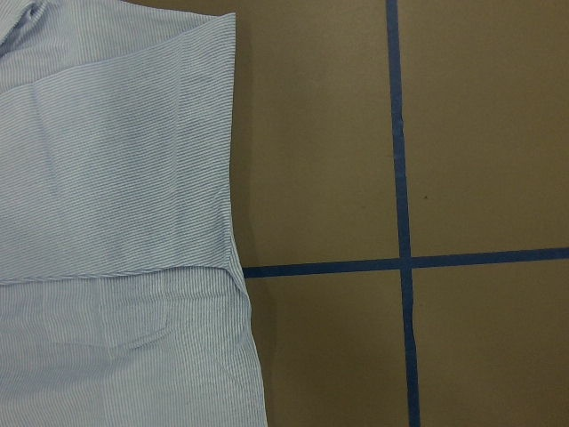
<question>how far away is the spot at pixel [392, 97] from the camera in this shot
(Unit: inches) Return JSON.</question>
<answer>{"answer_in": 14}</answer>
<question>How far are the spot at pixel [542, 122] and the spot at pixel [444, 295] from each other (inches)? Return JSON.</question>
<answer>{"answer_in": 7}</answer>
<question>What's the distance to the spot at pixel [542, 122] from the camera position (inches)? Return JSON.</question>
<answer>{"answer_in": 14}</answer>
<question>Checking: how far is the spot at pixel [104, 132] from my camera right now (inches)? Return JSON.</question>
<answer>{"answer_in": 15}</answer>
